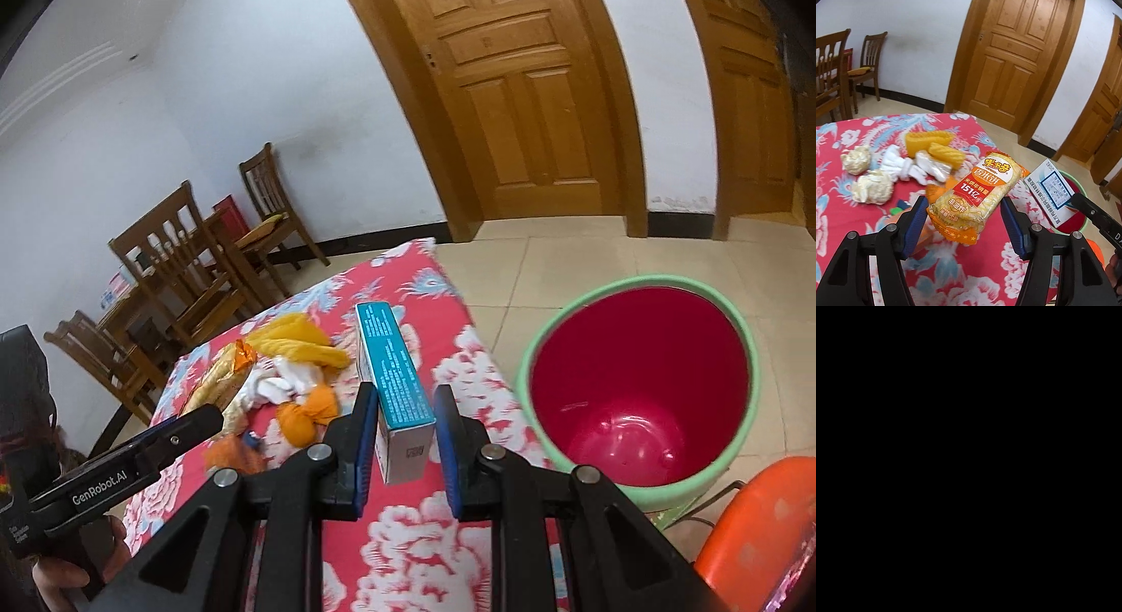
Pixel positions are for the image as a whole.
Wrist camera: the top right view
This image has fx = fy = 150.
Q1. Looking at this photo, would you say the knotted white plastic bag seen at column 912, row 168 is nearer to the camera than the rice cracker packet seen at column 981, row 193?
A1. No.

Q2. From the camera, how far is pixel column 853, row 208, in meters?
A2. Roughly 0.169 m.

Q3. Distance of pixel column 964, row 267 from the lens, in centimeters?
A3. Roughly 15.7 cm.

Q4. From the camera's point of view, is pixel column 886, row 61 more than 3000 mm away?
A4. No.

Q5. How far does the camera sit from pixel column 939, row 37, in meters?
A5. Roughly 1.079 m.

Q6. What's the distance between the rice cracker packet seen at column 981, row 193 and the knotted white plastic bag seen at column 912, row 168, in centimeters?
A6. Roughly 15.5 cm.

